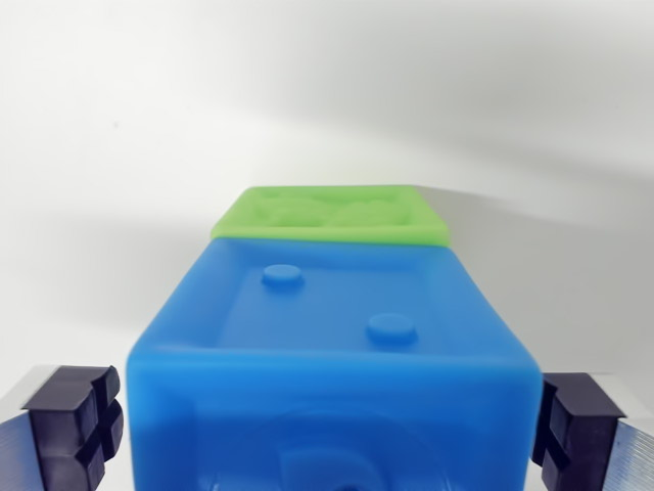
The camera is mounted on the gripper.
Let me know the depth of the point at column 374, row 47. Roughly 15.3 cm.
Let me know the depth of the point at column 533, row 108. Roughly 15.8 cm.
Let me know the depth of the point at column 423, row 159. Roughly 16.2 cm.
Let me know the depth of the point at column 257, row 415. Roughly 7.1 cm.
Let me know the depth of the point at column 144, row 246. Roughly 17.1 cm.
